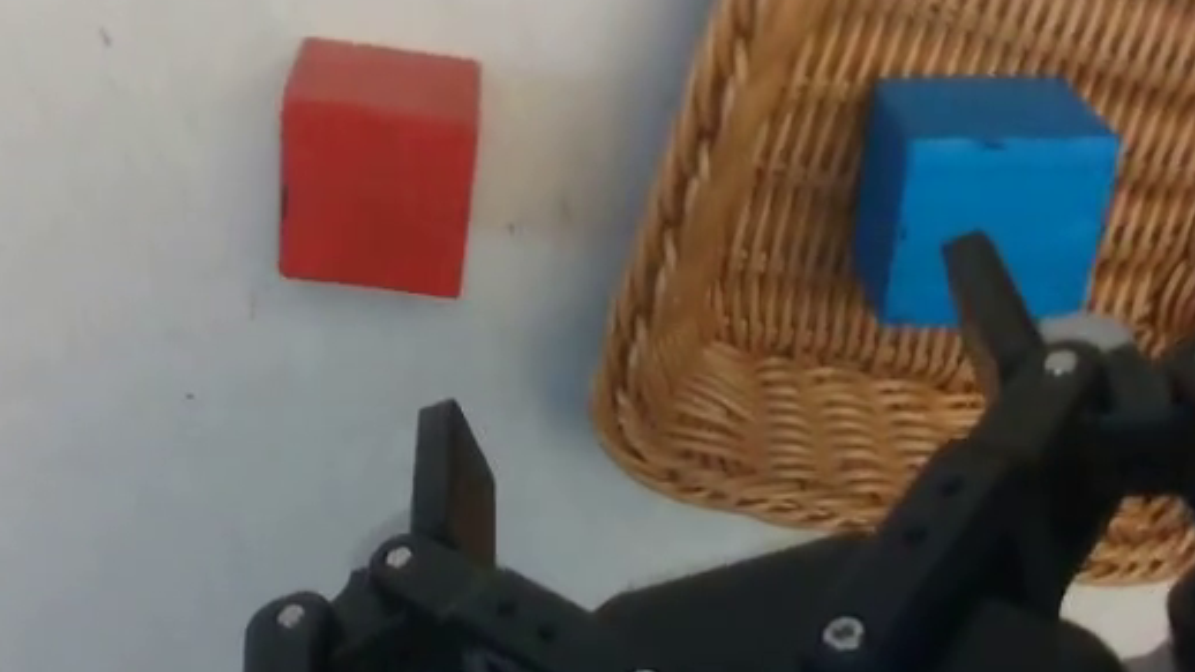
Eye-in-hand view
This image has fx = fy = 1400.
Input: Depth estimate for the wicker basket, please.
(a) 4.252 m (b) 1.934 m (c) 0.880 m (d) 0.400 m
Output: d
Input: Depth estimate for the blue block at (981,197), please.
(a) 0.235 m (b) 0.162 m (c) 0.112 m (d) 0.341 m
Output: d
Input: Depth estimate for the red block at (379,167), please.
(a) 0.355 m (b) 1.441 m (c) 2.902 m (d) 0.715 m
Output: a
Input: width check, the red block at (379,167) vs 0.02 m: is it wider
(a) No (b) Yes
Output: b
